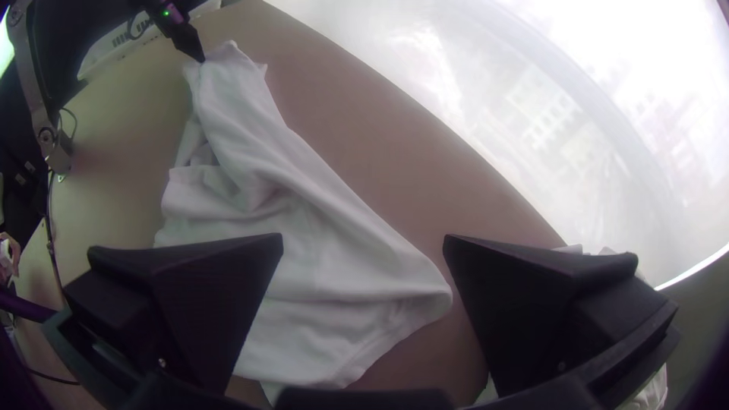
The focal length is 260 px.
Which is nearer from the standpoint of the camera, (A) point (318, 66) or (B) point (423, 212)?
(B) point (423, 212)

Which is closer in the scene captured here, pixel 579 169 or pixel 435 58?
pixel 579 169

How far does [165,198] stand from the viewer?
0.28 metres

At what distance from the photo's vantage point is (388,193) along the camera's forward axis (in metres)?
0.37

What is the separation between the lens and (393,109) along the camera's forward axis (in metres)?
0.46

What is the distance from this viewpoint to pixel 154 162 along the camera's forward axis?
12.63 inches

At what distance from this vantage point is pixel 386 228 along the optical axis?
33.3 centimetres

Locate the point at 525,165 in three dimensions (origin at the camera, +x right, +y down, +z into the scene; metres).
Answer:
(0.387, -0.021, 0.545)

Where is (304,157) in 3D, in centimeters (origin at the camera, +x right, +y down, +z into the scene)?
(-8.0, -2.2, 34.0)

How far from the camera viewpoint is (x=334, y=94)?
454 mm

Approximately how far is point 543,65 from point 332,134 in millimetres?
430

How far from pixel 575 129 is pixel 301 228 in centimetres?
54.9

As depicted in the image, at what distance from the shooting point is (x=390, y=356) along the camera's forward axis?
256 millimetres

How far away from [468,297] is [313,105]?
405mm

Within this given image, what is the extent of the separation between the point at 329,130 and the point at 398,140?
11.2 cm

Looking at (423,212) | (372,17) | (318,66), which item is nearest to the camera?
(423,212)

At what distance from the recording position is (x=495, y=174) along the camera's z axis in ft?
1.41

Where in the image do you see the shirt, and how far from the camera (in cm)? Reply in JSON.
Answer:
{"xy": [326, 266], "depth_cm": 29.0}
